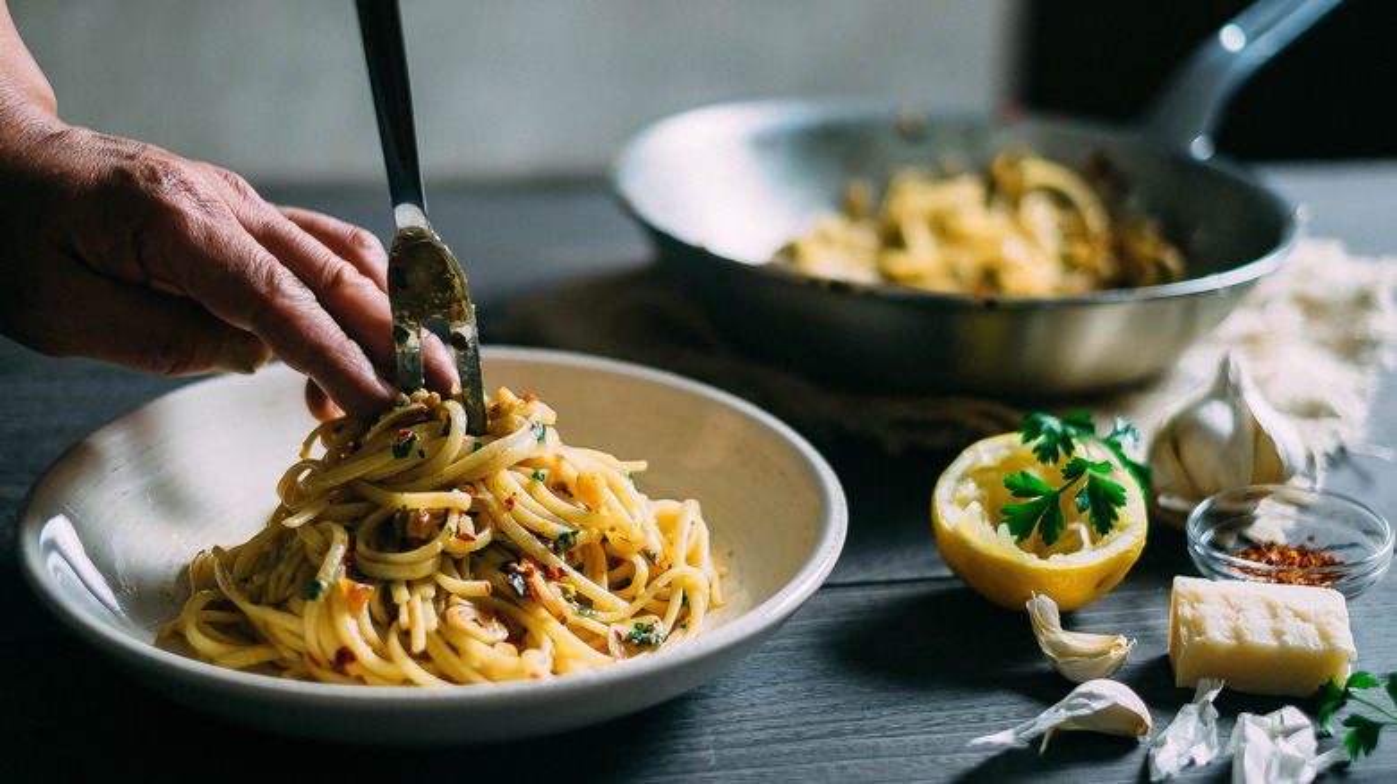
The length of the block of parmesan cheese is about 52 millimeters.
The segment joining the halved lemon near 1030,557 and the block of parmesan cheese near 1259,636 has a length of 69 millimeters.
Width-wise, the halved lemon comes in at 65 millimeters.
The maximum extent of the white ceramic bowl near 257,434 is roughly 252 millimeters.
